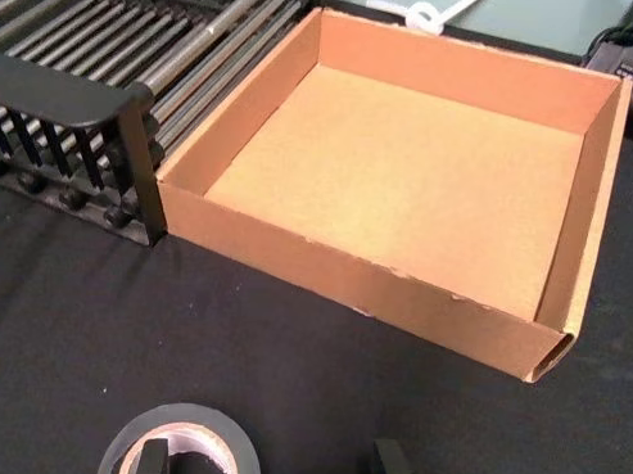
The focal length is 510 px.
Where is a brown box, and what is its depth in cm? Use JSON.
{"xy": [420, 179], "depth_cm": 30.1}
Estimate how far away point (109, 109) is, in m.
0.204
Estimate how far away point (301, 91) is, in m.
0.356
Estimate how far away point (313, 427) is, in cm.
21.5
